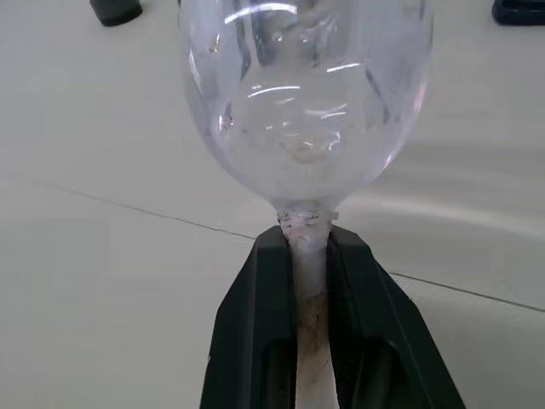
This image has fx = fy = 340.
the camera and point column 347, row 310 more than 11 cm apart?
Answer: No
Depth reading at point column 303, row 161 (centimetres)? Digits only.
Answer: 9.2
What's the z-distance of point column 401, row 317 from the camera (centimetres)? Digits only.
Answer: 6.3
Compute the depth of point column 359, row 239 in camera coordinates. Use centimetres. Digits only.
Answer: 8.0
quick q: point column 280, row 253 under 12 cm from the cam?
Answer: Yes
the camera and point column 294, row 267 more than 20 cm apart?
Answer: No
Give me the depth of point column 473, row 296. Use centimetres. Digits only.
Answer: 15.0
